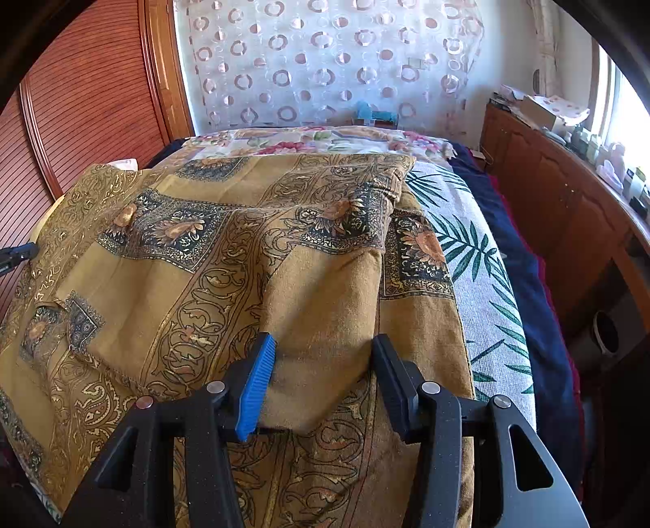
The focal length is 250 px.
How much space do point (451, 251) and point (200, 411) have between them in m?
0.19

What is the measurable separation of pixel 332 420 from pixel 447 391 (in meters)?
0.05

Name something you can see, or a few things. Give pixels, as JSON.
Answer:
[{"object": "leaf-print bedspread", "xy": [479, 284]}]

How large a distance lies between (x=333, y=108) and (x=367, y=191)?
68.57 inches

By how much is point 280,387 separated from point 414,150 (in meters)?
1.02

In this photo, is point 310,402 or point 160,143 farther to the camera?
point 160,143

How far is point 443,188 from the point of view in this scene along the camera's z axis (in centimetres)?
24.1

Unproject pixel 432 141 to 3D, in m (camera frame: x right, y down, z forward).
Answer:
(0.497, -0.621, 0.939)

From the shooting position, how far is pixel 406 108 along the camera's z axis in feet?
4.53

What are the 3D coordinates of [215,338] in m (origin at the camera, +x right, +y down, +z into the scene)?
(-0.058, 0.032, 0.125)

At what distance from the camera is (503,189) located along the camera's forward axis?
1.21 meters

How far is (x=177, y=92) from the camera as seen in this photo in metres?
1.33

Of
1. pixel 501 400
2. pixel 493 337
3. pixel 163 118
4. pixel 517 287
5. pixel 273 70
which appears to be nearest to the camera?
pixel 501 400

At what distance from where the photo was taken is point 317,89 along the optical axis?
4.580ft

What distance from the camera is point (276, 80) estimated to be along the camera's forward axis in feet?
4.44

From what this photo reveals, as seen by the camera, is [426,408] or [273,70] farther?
[273,70]

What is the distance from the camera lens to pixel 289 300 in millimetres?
127

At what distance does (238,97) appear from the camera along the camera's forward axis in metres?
1.46
